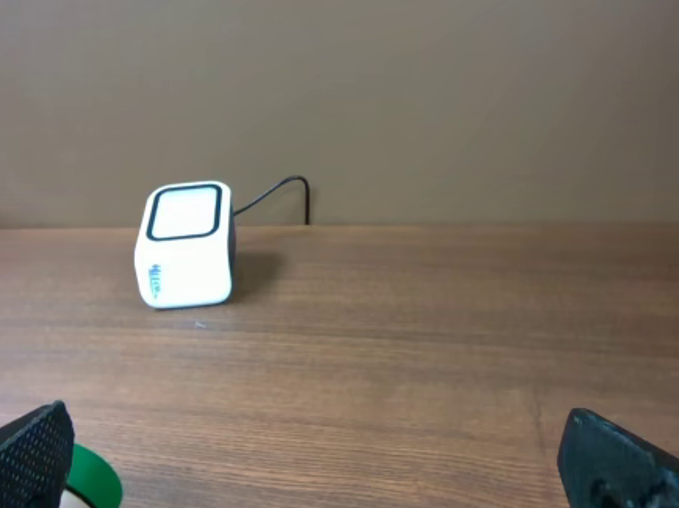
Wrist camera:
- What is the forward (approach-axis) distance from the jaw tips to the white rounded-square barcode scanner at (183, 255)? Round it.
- About 36 centimeters, forward only.
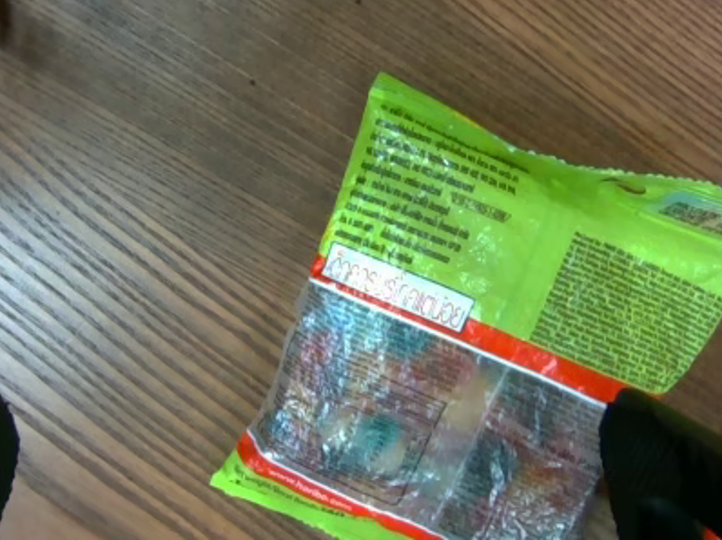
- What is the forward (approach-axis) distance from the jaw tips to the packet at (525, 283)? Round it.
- About 9 centimeters, forward only.
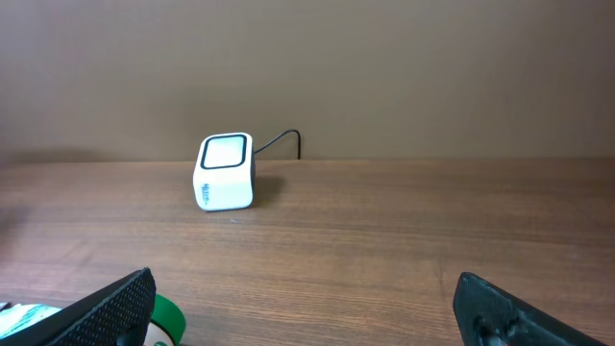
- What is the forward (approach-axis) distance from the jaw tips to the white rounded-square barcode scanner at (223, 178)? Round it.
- About 36 centimeters, forward only.
